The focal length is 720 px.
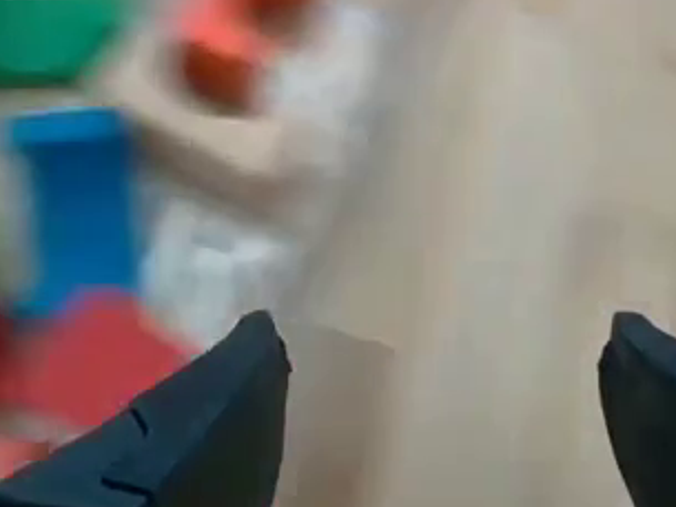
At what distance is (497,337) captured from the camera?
23.5cm

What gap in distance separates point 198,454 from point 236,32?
0.571 feet

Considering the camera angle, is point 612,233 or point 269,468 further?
point 612,233

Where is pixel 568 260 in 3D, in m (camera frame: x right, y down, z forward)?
(0.081, 0.002, 0.247)

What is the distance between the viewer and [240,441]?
0.265 ft

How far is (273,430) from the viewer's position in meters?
0.10

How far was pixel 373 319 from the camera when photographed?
0.23 meters

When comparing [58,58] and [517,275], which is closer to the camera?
[58,58]

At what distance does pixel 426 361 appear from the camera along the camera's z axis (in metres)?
0.23

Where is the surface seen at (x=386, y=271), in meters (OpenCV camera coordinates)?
(0.016, 0.006, 0.238)

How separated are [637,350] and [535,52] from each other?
207 millimetres

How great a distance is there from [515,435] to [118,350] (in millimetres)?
125

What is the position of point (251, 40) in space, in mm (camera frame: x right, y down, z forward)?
(-26, -65, 219)

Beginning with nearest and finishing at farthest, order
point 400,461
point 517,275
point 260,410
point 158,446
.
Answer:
point 158,446 → point 260,410 → point 400,461 → point 517,275

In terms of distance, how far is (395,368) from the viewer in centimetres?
22.8

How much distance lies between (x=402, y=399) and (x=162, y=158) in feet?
0.35

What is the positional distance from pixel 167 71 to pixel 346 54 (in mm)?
76

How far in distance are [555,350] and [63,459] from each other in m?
0.20

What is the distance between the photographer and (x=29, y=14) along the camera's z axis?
223 millimetres

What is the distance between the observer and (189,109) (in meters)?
0.21

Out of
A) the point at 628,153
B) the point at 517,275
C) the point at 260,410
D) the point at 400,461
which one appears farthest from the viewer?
the point at 628,153

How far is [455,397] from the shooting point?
0.23 m

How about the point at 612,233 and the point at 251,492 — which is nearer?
the point at 251,492
